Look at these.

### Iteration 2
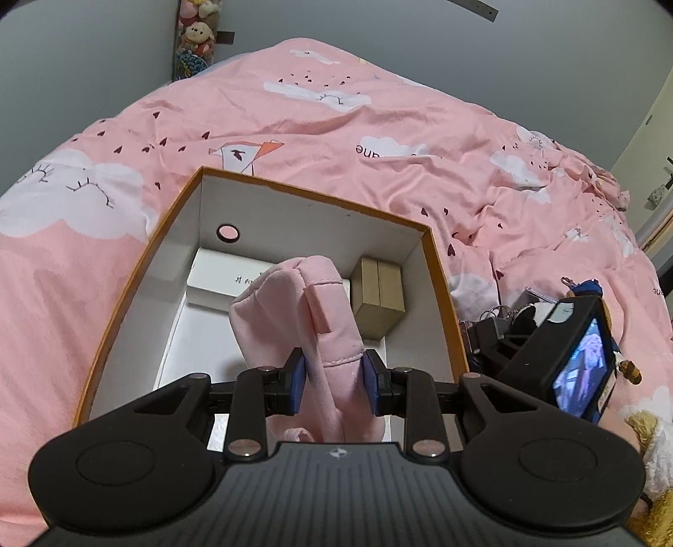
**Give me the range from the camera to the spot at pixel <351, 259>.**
approximately 12.3 inches

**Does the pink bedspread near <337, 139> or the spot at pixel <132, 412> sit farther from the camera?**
the pink bedspread near <337, 139>

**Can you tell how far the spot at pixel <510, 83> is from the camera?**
approximately 54.1 inches


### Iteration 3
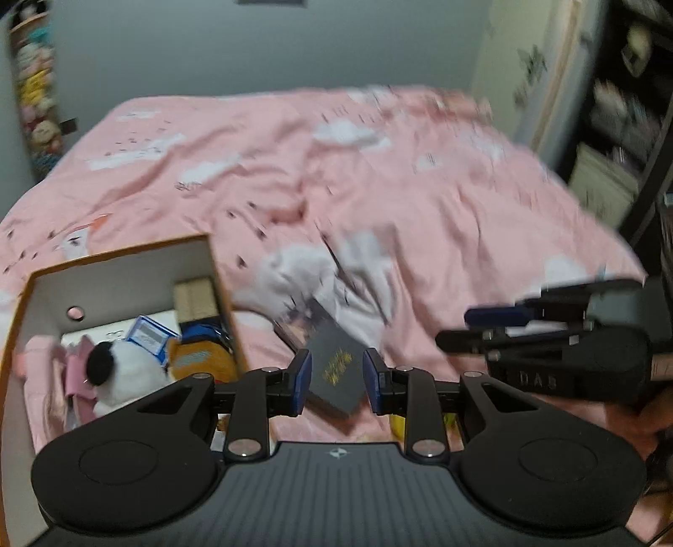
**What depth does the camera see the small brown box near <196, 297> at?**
approximately 11.7 inches

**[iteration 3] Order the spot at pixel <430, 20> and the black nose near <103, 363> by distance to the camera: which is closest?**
the black nose near <103, 363>

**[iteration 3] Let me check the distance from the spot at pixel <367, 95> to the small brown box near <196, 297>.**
approximately 41.7 inches

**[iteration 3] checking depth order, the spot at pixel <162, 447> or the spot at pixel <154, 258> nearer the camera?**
the spot at pixel <162, 447>

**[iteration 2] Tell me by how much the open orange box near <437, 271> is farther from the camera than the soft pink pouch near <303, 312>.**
approximately 4.3 inches

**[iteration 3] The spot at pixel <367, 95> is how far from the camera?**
approximately 40.5 inches

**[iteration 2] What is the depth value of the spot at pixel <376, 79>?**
approximately 30.1 inches

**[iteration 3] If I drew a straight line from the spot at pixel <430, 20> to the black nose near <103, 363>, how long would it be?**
approximately 91.6 inches

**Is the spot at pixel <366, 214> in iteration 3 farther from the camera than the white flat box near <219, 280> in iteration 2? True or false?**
true

